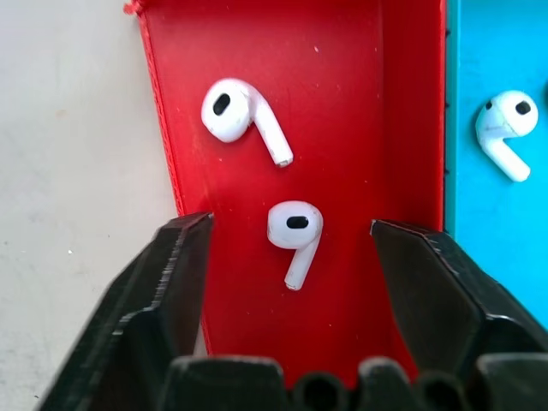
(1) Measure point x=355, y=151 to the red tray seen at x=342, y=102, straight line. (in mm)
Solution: 16 millimeters.
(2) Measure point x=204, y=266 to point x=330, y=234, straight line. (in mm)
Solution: 44 millimeters.
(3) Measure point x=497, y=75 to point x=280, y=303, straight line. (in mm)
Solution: 105 millimeters.
